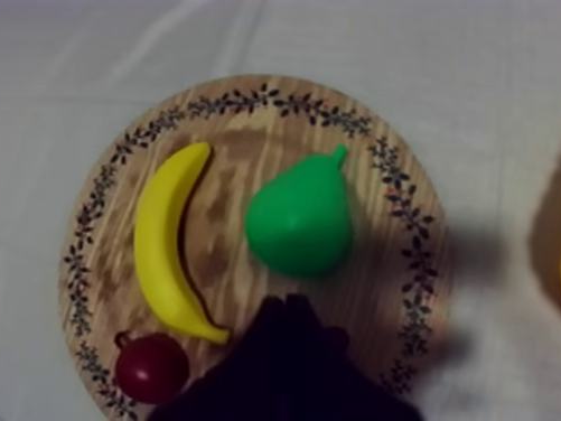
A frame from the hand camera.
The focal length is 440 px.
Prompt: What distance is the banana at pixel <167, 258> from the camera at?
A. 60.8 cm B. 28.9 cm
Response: B.

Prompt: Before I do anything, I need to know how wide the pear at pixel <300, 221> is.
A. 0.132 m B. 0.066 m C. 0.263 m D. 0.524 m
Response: B.

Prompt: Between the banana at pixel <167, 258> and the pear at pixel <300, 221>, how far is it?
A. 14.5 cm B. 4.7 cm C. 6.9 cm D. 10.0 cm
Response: D.

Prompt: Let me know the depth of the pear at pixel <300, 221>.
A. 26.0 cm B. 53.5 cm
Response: A.

